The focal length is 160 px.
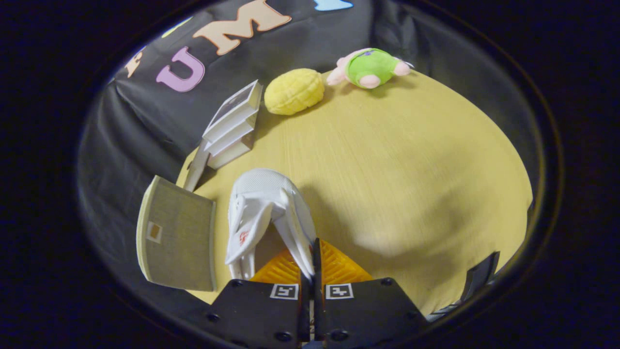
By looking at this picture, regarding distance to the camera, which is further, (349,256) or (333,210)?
(333,210)

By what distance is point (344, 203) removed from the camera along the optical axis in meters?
0.211

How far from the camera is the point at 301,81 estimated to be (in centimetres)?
29.7

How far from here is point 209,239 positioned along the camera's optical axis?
0.919ft

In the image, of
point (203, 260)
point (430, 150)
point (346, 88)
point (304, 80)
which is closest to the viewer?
point (430, 150)

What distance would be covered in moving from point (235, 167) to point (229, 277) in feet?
1.003

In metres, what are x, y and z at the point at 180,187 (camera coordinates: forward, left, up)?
(0.258, 0.295, -0.018)

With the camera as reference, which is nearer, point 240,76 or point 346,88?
point 346,88

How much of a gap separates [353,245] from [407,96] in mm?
372

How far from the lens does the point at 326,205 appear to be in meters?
0.220

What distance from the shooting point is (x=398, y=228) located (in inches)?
6.41

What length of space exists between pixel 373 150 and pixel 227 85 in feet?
2.694

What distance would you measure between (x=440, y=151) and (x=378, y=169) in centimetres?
11.1

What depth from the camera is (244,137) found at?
1.247 ft

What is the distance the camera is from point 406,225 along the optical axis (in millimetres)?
160

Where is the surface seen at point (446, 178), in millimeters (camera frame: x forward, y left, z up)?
(162, -181, 4)

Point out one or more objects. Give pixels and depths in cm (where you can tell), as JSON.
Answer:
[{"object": "olive fabric panel", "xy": [177, 232]}, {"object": "white shoe", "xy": [265, 213]}, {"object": "green-and-pink plush toy", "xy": [370, 68], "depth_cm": 23.8}, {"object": "yellow wooden table", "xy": [387, 160], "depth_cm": 21.8}, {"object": "yellow bumpy plush", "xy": [294, 90], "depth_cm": 30.3}]

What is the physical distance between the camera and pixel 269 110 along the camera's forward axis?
353 mm
